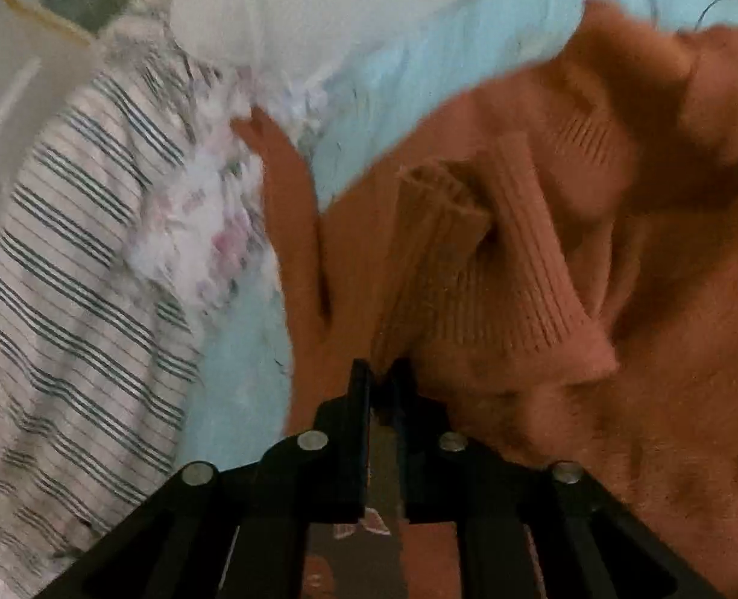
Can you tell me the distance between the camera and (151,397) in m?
0.51

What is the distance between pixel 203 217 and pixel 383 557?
1.632 feet

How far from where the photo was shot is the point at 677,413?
80 mm

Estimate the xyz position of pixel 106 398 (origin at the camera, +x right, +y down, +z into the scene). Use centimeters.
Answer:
(-41.3, 16.3, 46.3)

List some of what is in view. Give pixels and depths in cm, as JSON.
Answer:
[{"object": "sleeve cuff", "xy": [441, 214], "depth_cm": 8.3}]

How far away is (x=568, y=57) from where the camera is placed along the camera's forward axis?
4.71 inches

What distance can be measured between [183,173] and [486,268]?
57.6cm

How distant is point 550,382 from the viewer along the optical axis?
9.6 cm

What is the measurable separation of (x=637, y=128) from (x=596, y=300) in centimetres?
7.2

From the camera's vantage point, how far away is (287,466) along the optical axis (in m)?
0.07

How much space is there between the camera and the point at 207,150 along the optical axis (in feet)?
1.70

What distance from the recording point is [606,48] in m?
0.10

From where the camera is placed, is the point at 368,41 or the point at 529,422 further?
the point at 368,41

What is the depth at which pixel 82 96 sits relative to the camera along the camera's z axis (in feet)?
1.41

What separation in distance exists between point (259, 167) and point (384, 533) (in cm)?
47.8

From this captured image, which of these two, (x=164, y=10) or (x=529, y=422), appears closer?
(x=529, y=422)

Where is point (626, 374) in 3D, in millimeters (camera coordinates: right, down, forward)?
(82, 26, 97)
